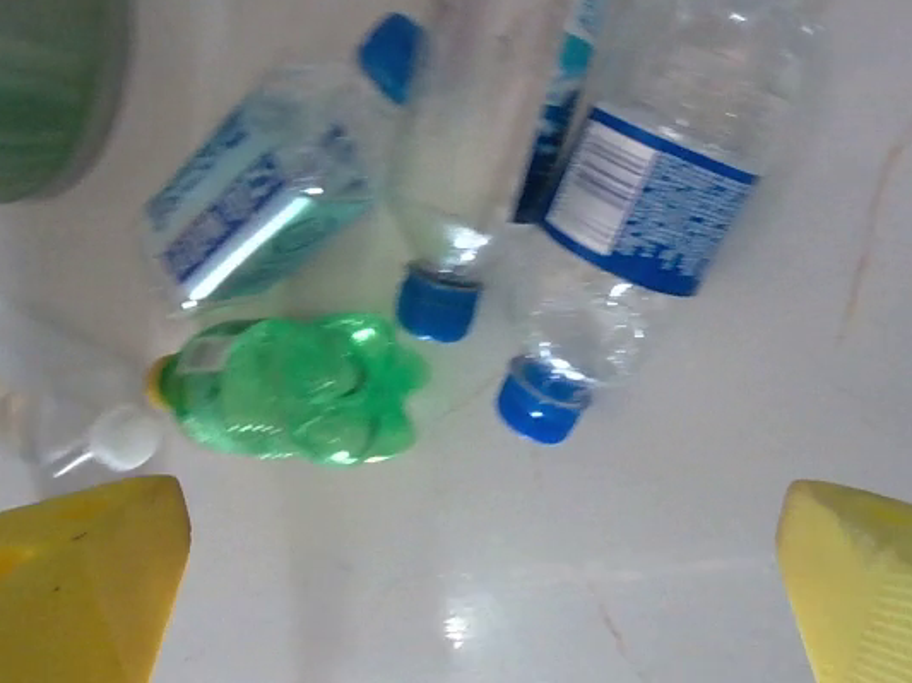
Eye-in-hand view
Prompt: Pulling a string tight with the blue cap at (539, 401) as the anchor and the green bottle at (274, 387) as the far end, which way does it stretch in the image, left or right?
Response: left

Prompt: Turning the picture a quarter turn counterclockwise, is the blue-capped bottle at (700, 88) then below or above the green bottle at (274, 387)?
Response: above

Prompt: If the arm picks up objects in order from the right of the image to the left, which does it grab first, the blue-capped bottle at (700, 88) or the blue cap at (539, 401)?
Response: the blue-capped bottle

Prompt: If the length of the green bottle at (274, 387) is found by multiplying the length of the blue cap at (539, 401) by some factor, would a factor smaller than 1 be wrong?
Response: yes

